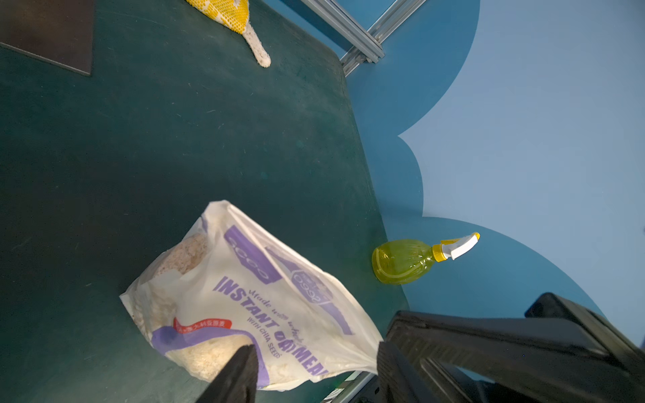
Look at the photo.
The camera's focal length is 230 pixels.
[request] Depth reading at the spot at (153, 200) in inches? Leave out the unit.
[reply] 9.5
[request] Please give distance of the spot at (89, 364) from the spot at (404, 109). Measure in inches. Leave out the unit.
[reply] 25.5
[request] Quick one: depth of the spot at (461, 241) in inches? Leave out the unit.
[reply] 16.9
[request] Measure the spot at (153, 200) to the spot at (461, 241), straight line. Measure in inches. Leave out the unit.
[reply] 19.3
